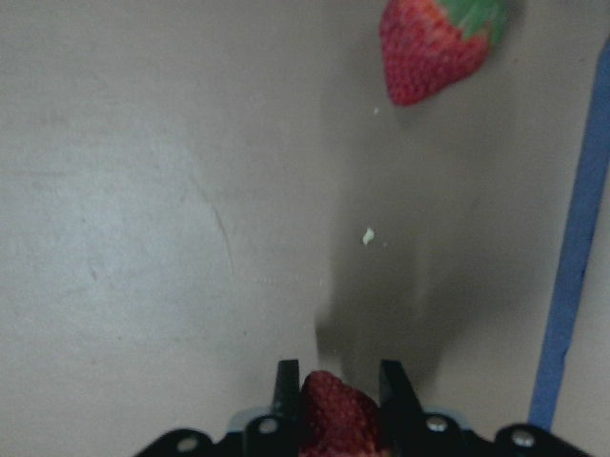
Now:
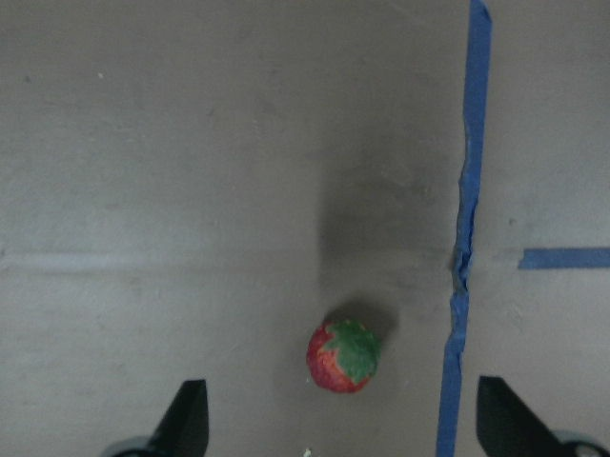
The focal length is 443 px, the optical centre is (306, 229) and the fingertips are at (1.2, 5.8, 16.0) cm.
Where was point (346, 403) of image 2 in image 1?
[431, 152]
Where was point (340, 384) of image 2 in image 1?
[438, 40]
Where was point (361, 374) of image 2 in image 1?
[477, 20]
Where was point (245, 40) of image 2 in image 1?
out of view
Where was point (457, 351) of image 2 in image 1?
out of view
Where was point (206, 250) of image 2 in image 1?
out of view
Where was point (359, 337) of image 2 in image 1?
out of view
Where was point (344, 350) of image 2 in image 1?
out of view
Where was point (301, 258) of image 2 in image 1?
out of view
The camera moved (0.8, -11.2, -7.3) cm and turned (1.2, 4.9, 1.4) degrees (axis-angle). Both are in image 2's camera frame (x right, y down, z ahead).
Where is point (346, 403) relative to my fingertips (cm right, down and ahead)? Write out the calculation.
In image 1: (431, 152)
Lens distortion: small
Corrected for the turn = (431, 152) rotated by (-1.2, -4.9, -1.4) degrees = (389, 160)
Shift in y = 160 - 403 = -243 px
Pixels from centre = 160 - 229 = -69 px
Depth = (focal length * move down - pixels from centre * move ahead) / shift = (443 * (-11.2) - (-69) * (-7.3)) / (-243) = (-4961.6 - 503.7) / (-243) = -5465.3 / (-243) = 22.5 cm
Right of the camera = (x - centre x) * depth / focal length = (346 - 306) * 22.5 / 443 = 2.0 cm
Down from the camera = (y - centre y) * depth / focal length = (403 - 229) * 22.5 / 443 = 8.8 cm
Offset = (right, down, depth) - fingertips = (2.0, 8.8, 22.5) - (1.2, 5.8, 16.0) = (0.8, 3.0, 6.5) cm
Between the fingers? no
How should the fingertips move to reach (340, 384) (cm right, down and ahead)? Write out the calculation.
In image 1: (438, 40)
Lens distortion: small
Corrected for the turn = (438, 40) rotated by (-1.2, -4.9, -1.4) degrees = (392, 52)
Shift in y = 52 - 384 = -332 px
Pixels from centre = 52 - 229 = -177 px
Depth = (focal length * move down - pixels from centre * move ahead) / shift = (443 * (-11.2) - (-177) * (-7.3)) / (-332) = (-4961.6 - 1292.1) / (-332) = -6253.7 / (-332) = 18.8 cm
Right of the camera = (x - centre x) * depth / focal length = (340 - 306) * 18.8 / 443 = 1.4 cm
Down from the camera = (y - centre y) * depth / focal length = (384 - 229) * 18.8 / 443 = 6.6 cm
Offset = (right, down, depth) - fingertips = (1.4, 6.6, 18.8) - (1.2, 5.8, 16.0) = (0.2, 0.8, 2.8) cm
Between the fingers? no
